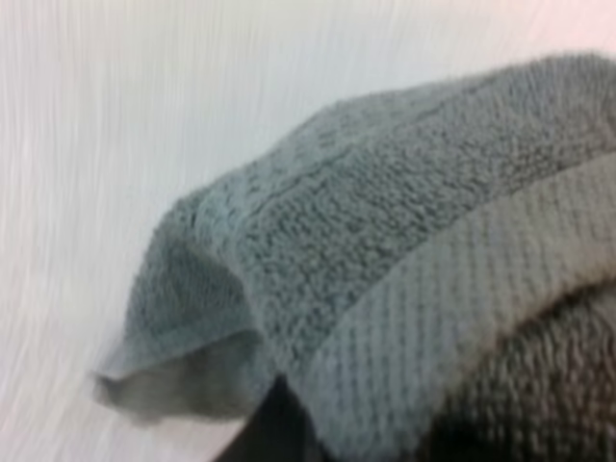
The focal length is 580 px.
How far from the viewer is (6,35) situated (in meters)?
0.346

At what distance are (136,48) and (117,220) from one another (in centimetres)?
9.6

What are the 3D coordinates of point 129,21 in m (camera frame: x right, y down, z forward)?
(-0.103, -0.121, 0.328)

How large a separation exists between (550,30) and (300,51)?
121 millimetres

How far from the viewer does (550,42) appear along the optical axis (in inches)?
10.93

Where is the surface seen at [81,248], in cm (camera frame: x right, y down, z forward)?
(-12.7, 0.5, 32.0)

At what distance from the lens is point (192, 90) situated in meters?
0.317

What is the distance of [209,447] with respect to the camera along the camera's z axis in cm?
28.8

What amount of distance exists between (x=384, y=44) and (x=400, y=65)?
0.55 inches

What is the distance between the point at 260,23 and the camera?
0.311m

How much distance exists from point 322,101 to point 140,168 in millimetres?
106

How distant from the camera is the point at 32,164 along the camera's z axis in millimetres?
333

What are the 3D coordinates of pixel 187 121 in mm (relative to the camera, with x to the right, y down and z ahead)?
(-69, -64, 317)

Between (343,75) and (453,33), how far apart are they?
0.188ft

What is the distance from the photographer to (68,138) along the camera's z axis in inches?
12.99

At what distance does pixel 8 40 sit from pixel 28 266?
0.135m

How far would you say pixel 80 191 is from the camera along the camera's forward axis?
32.5cm

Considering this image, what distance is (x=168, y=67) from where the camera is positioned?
0.321 meters
